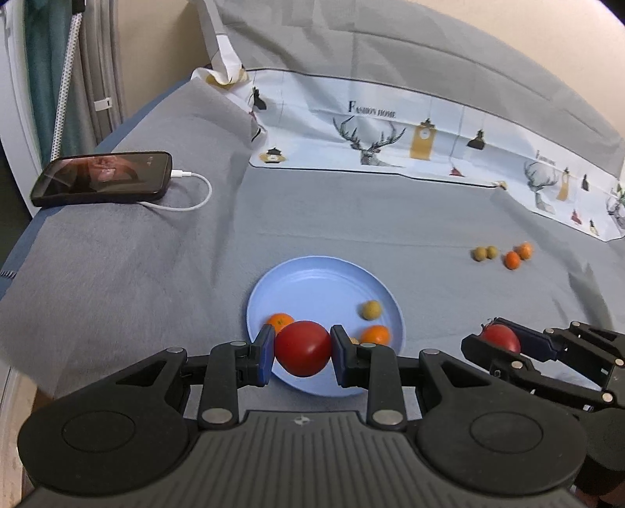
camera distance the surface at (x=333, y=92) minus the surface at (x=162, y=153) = 31.9 cm.
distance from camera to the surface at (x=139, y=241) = 23.5 cm.
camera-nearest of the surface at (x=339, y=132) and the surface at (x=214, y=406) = The surface at (x=214, y=406).
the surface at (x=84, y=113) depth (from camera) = 57.3 cm.
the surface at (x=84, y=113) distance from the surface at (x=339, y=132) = 72.9 cm.
